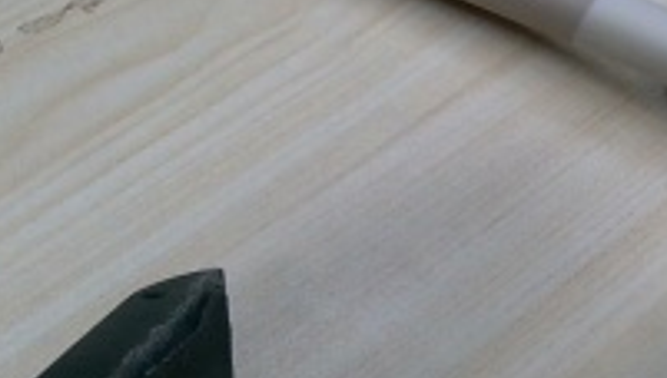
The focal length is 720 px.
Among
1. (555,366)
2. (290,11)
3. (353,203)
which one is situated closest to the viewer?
(555,366)

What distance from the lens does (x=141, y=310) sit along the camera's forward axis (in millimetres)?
84

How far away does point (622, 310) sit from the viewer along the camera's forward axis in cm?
12.6

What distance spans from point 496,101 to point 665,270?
0.166 ft

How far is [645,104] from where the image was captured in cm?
15.0

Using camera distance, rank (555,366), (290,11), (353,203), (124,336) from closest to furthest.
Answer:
(124,336) < (555,366) < (353,203) < (290,11)

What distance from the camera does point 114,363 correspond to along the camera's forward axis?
0.073 m

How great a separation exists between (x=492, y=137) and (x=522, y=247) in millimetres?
26

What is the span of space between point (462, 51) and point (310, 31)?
0.035 meters

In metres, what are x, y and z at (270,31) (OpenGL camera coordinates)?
(-0.013, 0.035, -0.170)

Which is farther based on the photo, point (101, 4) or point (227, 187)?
point (101, 4)

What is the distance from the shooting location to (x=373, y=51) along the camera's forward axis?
164 millimetres

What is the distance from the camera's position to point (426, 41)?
16.5 cm

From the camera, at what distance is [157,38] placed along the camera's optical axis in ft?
0.563

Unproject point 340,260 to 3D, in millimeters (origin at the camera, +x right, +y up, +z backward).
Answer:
(2, -14, -138)

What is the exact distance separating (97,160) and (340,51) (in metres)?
0.056

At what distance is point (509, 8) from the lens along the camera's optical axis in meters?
0.154

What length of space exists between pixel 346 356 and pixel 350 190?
1.36 inches

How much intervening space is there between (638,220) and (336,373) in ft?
0.216

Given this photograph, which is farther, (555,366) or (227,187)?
(227,187)

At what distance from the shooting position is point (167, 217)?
147mm

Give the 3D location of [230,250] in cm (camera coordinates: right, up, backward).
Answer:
(-1.9, -1.2, -14.2)

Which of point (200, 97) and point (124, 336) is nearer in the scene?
point (124, 336)
